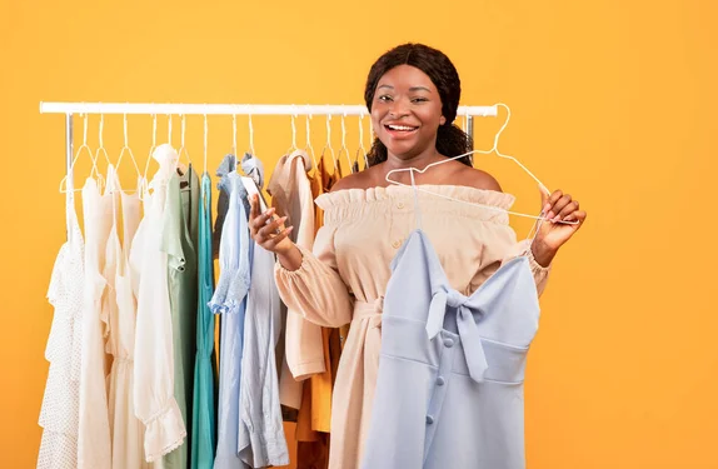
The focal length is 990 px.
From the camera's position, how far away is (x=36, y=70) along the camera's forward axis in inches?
160

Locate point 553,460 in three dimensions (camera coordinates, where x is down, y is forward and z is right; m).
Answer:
(0.95, 4.14, 0.82)

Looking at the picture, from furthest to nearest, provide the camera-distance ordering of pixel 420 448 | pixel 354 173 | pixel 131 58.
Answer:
pixel 131 58, pixel 354 173, pixel 420 448

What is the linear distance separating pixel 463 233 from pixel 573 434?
74.9 inches

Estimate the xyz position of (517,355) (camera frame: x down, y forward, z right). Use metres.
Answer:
(0.28, 2.30, 0.37)

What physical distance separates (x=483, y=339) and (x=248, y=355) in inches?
34.2

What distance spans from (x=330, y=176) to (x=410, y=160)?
1.55 ft

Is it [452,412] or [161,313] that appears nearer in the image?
[452,412]

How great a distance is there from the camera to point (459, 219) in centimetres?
259

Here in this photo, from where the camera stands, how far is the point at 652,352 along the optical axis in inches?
161

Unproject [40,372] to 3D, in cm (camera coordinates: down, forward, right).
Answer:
(58, 418, -135)

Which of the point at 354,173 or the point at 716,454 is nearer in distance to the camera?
the point at 354,173

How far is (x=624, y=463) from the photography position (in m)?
4.15

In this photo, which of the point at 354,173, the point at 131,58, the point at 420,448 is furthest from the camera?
the point at 131,58

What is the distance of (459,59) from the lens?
4.08m

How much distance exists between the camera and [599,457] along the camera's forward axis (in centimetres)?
415

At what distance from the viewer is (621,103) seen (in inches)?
160

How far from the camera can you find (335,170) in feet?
10.2

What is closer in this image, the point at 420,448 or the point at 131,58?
the point at 420,448

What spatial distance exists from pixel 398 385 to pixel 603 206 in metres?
2.11

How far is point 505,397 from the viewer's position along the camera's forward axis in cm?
229

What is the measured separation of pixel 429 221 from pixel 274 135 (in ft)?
5.38

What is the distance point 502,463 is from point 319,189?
110 centimetres
